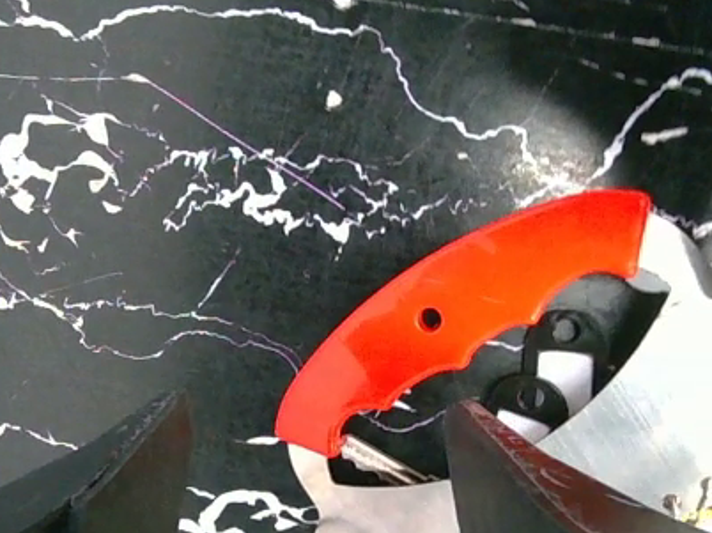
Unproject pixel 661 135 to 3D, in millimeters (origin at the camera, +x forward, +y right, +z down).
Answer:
(188, 80, -34)

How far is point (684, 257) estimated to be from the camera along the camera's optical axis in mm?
161

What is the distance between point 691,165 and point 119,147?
0.533 ft

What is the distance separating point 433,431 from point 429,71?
101 millimetres

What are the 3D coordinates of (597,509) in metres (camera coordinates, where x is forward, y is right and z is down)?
(0.086, 0.031, 0.031)

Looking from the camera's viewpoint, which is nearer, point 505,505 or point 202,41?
point 505,505

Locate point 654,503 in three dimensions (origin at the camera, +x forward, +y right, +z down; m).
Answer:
(0.169, 0.074, 0.059)

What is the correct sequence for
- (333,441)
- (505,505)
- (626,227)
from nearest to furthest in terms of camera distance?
(505,505) → (626,227) → (333,441)

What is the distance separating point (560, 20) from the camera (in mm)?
191

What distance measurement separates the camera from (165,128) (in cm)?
21.0

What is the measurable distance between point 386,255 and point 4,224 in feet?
0.406

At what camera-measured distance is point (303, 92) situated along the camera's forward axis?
20.3 centimetres

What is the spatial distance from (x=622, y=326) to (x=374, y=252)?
0.071 m

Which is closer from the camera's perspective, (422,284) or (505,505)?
(505,505)

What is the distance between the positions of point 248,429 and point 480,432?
102mm

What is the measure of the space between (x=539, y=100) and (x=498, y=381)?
0.078 m

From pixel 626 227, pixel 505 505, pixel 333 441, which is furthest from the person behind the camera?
pixel 333 441

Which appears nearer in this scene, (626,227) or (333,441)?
(626,227)

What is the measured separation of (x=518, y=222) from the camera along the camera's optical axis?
0.560 feet

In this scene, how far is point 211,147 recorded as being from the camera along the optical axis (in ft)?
0.680

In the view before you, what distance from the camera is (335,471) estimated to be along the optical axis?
0.662 ft

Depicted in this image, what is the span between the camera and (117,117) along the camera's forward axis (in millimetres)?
212

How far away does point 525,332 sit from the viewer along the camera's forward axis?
0.637ft
